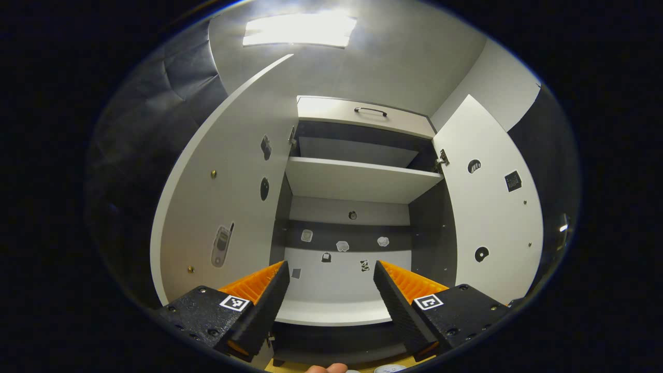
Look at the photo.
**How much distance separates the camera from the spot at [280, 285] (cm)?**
Looks like 11.2 cm.

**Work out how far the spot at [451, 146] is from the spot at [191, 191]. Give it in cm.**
Best guess: 56.7 cm.

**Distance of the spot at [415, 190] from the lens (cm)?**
About 52.1 cm.

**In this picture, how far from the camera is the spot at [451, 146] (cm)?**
The depth is 38.2 cm.

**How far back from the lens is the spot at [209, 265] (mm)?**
Roughly 106 mm.

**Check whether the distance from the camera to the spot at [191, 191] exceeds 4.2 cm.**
yep

